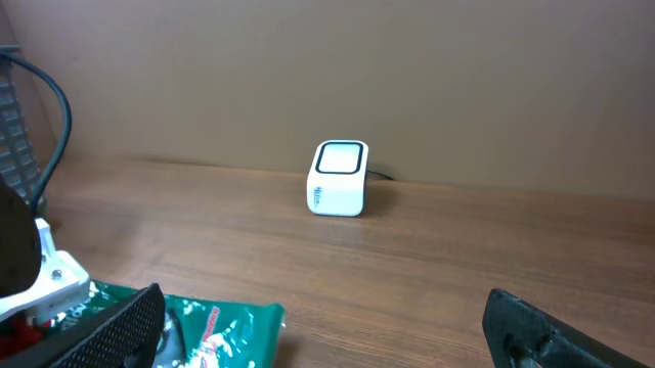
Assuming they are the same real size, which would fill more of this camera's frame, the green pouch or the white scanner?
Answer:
the green pouch
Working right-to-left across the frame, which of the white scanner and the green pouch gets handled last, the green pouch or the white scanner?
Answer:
the green pouch
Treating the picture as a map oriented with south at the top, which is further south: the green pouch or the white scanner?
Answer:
the white scanner
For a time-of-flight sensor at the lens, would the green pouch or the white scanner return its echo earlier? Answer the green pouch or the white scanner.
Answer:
the green pouch
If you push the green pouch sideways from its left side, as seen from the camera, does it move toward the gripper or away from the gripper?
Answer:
toward the gripper
